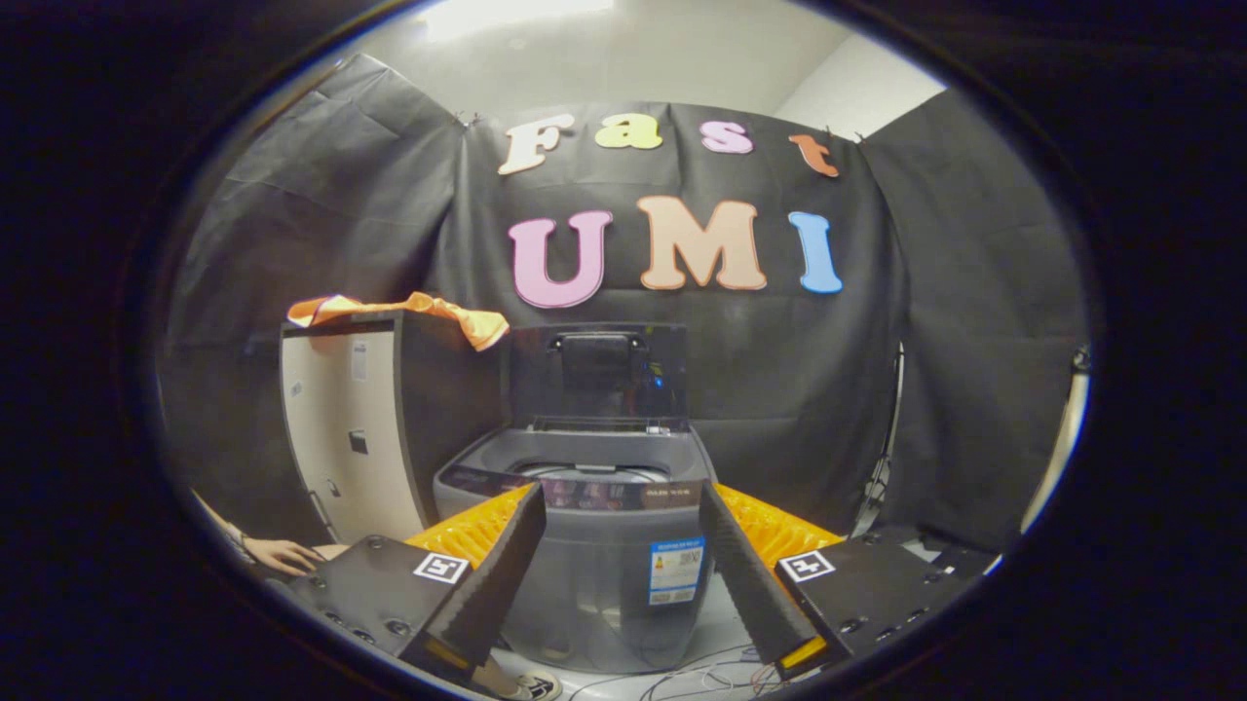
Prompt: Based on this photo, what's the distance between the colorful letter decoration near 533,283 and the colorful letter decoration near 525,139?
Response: 649 millimetres

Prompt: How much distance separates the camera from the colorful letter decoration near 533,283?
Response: 826 millimetres

